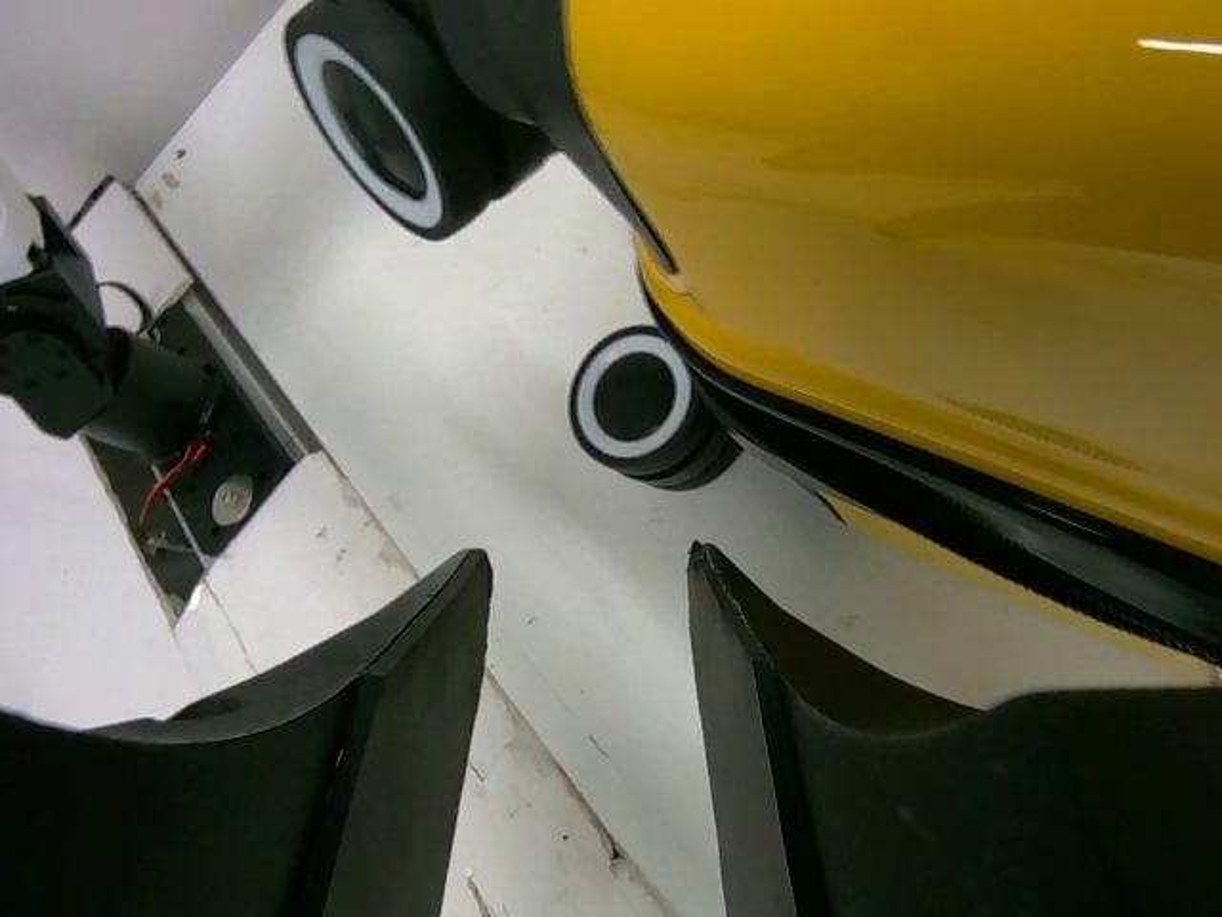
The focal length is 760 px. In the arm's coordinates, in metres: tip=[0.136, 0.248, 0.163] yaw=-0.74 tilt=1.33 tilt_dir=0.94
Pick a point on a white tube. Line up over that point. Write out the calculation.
White tube: at (20, 218)
Spot straight below the gripper: (777, 670)
Error right in the picture ≈ -0.272 m
Error up in the picture ≈ 0.191 m
Picture right, in the arm's axes = (cos(yaw), sin(yaw)) = (cos(-0.74), sin(-0.74)) = (0.738, -0.674)
Picture up, in the arm's axes = (-sin(yaw), cos(yaw)) = (0.674, 0.738)
Move = error right * picture right + error up * picture up = -0.272 * (0.738, -0.674) + 0.191 * (0.674, 0.738) = (-0.072, 0.324) m
Goal = tip + move = (0.136, 0.248) + (-0.072, 0.324) = (0.064, 0.572) m
Length of the move = sqrt((-0.072)^2 + 0.324^2) = 0.332 m
Lined up before the move (within 0.02 m)? 0.332 >= 0.02, so no
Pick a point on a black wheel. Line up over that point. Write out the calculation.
Black wheel: at (642, 421)
Spot straight below the gripper: (777, 670)
Error right in the picture ≈ -0.026 m
Error up in the picture ≈ 0.080 m
Picture right, in the arm's axes = (cos(yaw), sin(yaw)) = (cos(-0.74), sin(-0.74)) = (0.738, -0.674)
Picture up, in the arm's axes = (-sin(yaw), cos(yaw)) = (0.674, 0.738)
Move = error right * picture right + error up * picture up = -0.026 * (0.738, -0.674) + 0.080 * (0.674, 0.738) = (0.035, 0.077) m
Goal = tip + move = (0.136, 0.248) + (0.035, 0.077) = (0.171, 0.325) m
Length of the move = sqrt(0.035^2 + 0.077^2) = 0.085 m
Lined up before the move (within 0.02 m)? 0.085 >= 0.02, so no
